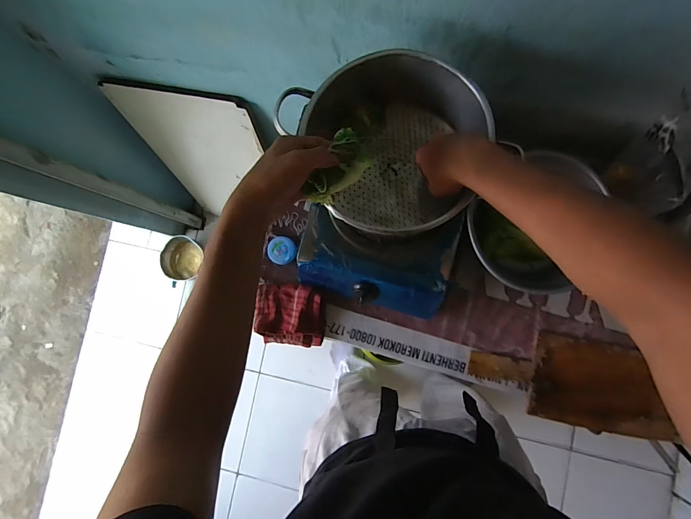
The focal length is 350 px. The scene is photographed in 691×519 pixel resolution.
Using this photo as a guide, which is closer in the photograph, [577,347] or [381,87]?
[381,87]

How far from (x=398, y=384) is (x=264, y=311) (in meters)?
0.760

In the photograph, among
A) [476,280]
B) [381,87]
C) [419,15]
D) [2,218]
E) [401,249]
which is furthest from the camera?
[2,218]

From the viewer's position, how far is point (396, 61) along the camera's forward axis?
53.1 cm

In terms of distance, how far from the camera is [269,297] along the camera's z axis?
2.308ft

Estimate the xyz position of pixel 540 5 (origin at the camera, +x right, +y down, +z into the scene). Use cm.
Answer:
(24.2, -31.4, 43.4)

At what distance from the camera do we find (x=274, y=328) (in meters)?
0.698

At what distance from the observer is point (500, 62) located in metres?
0.553

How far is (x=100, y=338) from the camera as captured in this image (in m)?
1.550

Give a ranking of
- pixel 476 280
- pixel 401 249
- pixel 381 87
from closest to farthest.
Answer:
pixel 381 87
pixel 401 249
pixel 476 280

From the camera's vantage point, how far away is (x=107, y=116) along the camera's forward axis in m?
0.951

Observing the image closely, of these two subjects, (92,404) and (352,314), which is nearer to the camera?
(352,314)

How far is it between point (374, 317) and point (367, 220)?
0.239 meters

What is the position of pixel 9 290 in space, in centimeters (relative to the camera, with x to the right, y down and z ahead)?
(-148.1, 13.5, 154.3)

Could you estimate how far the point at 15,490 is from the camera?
157.1 centimetres

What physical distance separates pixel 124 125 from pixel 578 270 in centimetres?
116.3

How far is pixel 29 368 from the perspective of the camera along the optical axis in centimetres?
155.3

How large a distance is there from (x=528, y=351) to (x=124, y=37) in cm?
99.3

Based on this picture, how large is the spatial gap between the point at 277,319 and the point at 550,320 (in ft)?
1.735

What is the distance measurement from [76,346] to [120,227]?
55.4 cm

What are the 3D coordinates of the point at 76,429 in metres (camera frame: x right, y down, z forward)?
(-1.185, 0.749, 1.544)

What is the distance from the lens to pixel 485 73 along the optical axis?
0.585 m

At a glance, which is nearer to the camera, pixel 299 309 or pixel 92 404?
pixel 299 309
